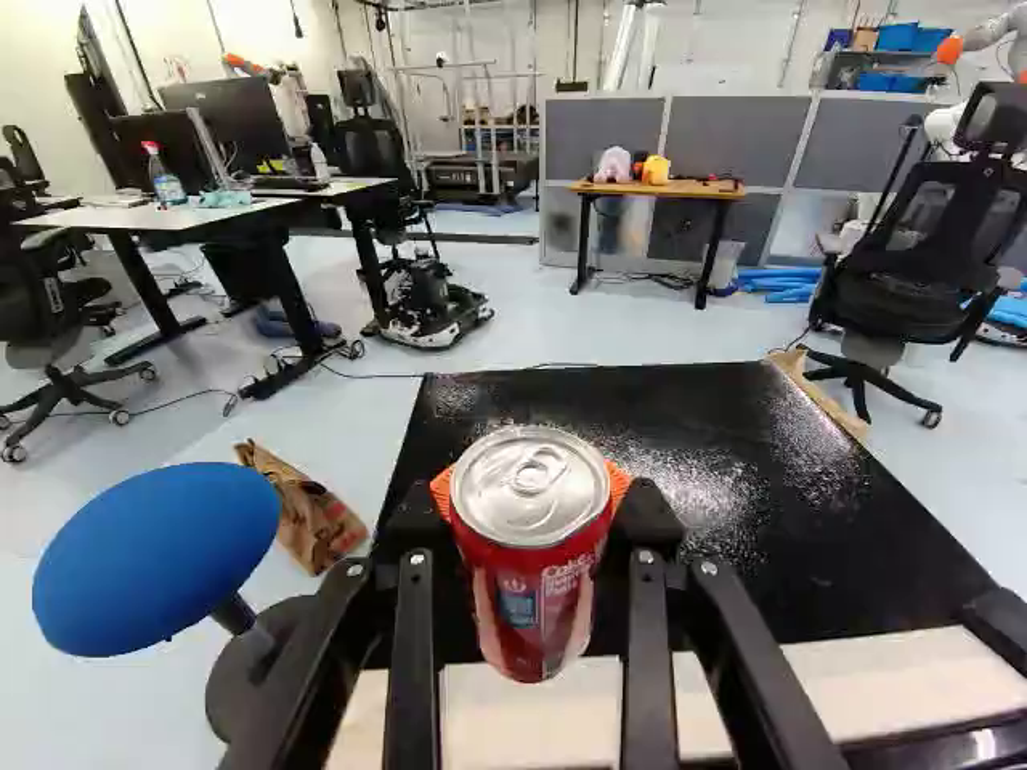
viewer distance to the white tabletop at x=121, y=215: 59.9 in.
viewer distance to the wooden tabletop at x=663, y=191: 89.4 in.
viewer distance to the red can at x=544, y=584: 5.1 in.
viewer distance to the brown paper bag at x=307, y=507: 38.7 in.
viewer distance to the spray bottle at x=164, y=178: 59.0 in.
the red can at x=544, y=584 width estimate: 1.9 in.
